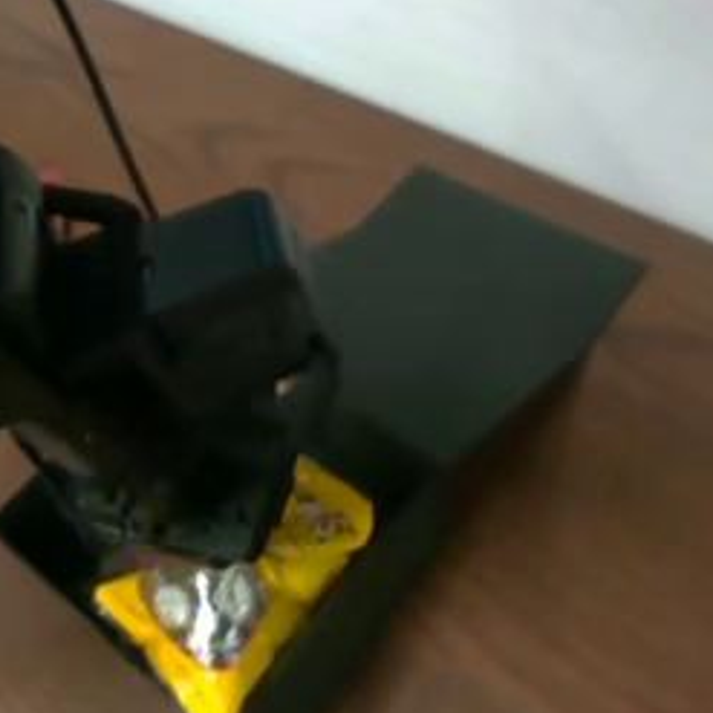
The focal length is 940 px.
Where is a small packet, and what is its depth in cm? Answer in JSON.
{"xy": [212, 619], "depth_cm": 47.4}
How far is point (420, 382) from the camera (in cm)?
56.7
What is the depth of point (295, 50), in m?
0.860
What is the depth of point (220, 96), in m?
0.862
